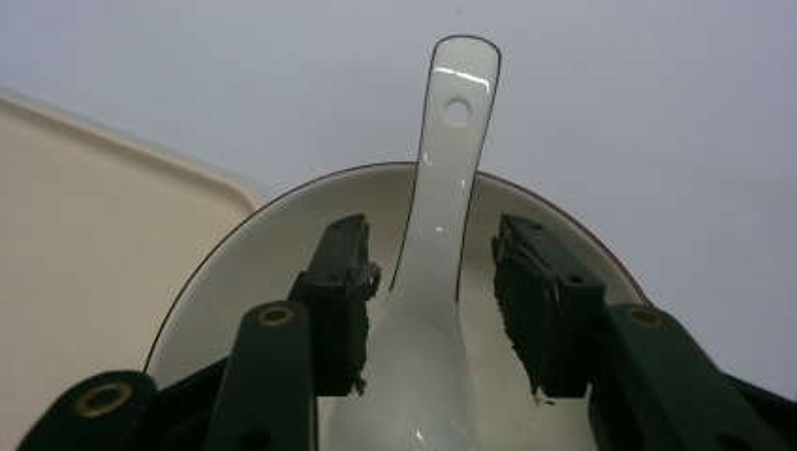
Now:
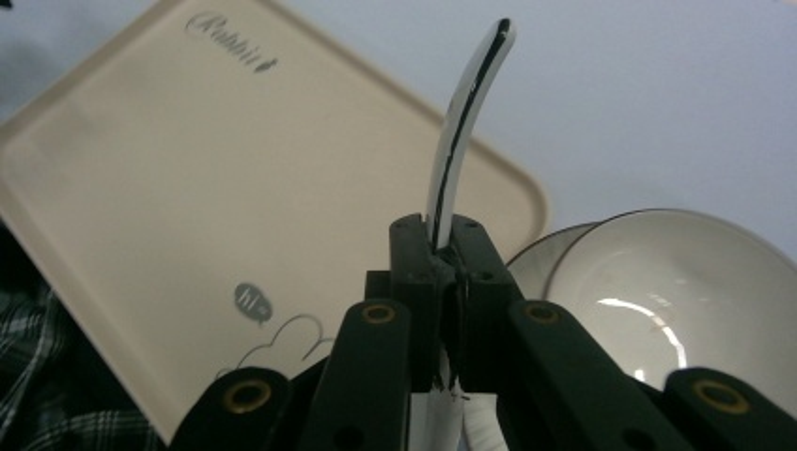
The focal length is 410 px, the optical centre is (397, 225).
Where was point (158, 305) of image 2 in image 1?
out of view
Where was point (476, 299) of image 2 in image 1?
on the gripper
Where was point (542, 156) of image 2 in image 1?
[266, 157]
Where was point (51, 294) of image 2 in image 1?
out of view
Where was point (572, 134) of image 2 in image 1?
[301, 118]
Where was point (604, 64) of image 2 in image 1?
[329, 28]
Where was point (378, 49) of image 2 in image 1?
[24, 74]
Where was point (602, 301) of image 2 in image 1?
hidden
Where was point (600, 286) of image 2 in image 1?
hidden
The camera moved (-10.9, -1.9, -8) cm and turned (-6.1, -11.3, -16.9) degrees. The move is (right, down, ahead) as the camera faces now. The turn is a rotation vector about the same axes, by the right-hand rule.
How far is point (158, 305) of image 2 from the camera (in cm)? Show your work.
In image 1: out of view, so can't triangulate
Estimated depth ~ 27.3 cm
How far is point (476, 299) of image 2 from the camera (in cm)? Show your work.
In image 1: it moves with the camera, so can't triangulate
Estimated depth ~ 7.9 cm
